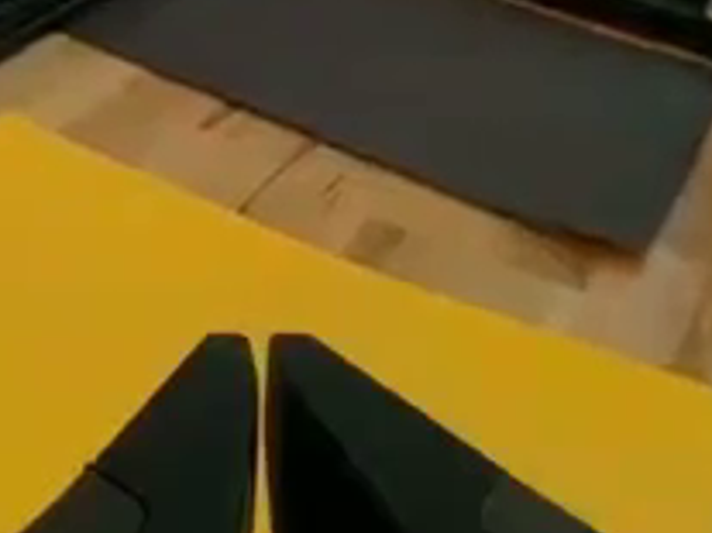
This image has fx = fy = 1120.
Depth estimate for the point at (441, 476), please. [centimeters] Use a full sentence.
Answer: The point at (441, 476) is at a depth of 7.6 centimeters.
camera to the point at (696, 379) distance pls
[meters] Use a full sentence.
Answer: The point at (696, 379) is at a depth of 0.418 meters.
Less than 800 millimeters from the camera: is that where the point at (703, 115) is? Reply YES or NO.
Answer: YES
